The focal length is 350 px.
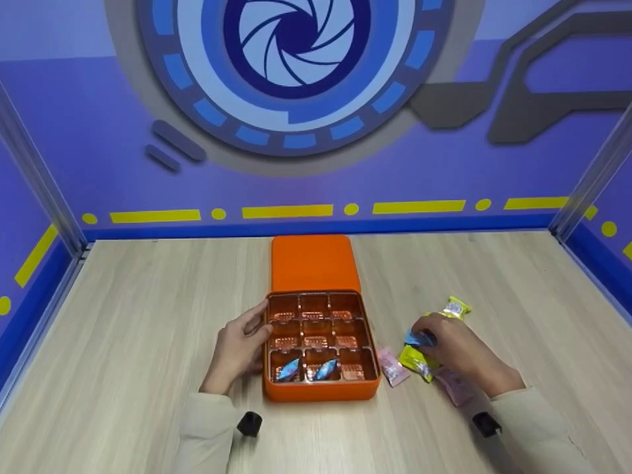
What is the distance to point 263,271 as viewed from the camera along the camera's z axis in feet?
2.540

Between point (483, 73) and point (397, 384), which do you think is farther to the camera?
point (483, 73)

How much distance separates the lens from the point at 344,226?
87.9cm

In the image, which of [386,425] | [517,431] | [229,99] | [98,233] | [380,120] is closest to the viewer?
[517,431]

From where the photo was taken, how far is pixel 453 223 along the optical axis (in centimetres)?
91.6

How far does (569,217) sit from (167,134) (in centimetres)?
94.7

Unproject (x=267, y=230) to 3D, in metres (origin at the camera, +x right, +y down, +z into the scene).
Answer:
(-0.124, -0.017, 0.863)

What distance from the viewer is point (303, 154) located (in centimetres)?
74.4

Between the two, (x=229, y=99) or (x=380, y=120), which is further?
(x=380, y=120)

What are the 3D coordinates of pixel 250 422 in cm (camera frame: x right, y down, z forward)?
(-9.5, 26.8, 50.0)

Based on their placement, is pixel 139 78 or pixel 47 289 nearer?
pixel 139 78

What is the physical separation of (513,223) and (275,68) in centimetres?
69.7

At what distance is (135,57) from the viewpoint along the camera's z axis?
56.6cm

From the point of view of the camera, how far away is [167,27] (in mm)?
540

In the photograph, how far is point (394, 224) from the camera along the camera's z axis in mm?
896

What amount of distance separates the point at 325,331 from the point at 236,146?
41.0cm

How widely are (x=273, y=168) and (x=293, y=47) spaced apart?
0.814 ft

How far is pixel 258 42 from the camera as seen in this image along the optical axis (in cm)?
58.2

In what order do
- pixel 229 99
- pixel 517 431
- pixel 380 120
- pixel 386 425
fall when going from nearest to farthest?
1. pixel 517 431
2. pixel 386 425
3. pixel 229 99
4. pixel 380 120

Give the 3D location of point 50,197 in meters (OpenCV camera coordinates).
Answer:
(-0.587, -0.087, 0.701)

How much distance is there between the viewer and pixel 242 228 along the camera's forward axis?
33.39 inches

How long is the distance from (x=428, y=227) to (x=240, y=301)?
0.501 metres

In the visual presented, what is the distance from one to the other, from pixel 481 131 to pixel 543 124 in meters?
0.114
